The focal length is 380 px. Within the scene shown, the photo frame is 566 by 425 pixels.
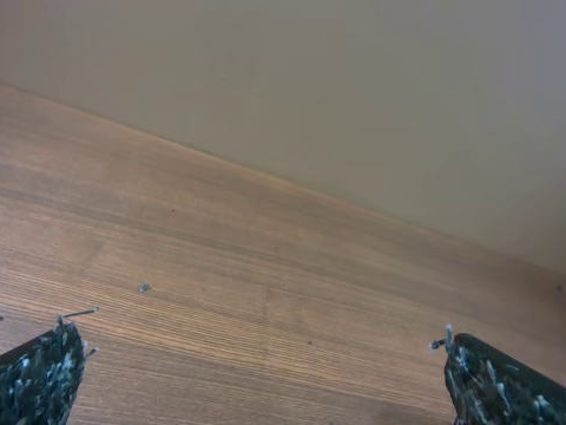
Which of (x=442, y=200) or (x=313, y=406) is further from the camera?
(x=442, y=200)

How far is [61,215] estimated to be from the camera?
0.359m

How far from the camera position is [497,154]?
64.4 centimetres

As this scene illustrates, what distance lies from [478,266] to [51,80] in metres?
0.731

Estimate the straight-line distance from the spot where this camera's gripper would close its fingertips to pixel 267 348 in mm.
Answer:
243

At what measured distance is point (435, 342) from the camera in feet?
1.393

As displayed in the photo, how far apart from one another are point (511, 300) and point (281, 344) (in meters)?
0.431

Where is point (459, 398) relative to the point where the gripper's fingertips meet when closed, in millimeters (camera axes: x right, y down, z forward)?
(46, 10, -3)

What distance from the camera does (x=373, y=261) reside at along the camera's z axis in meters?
0.523

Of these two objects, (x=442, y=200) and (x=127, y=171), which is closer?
(x=127, y=171)

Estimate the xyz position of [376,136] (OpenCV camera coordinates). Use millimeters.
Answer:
(149, -121, 617)

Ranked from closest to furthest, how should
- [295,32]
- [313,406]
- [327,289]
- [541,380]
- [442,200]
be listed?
[541,380] → [313,406] → [327,289] → [295,32] → [442,200]

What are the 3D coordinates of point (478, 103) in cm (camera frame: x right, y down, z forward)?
(30.1, -16.9, 59.8)

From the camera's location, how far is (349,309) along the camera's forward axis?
0.414m

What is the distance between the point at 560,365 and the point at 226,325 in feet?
1.444

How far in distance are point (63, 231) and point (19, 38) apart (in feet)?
1.151

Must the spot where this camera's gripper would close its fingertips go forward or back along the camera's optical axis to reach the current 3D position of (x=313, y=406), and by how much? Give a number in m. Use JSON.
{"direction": "forward", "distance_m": 0.199}

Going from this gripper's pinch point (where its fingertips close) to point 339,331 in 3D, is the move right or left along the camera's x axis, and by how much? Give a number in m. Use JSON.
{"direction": "right", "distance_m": 0.059}

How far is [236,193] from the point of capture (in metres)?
0.535

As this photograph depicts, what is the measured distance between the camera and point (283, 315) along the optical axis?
1.202 ft

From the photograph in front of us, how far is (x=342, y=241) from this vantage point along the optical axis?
1.762ft

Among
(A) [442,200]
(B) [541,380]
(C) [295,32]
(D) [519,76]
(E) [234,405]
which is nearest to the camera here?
(B) [541,380]

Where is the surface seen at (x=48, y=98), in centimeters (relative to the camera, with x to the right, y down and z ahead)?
(-34.6, -16.8, 55.0)

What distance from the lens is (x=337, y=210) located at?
620 millimetres

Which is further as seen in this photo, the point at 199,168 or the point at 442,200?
the point at 442,200

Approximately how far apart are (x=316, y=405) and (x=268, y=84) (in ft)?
1.431

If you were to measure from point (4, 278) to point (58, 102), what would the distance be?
1.215 feet
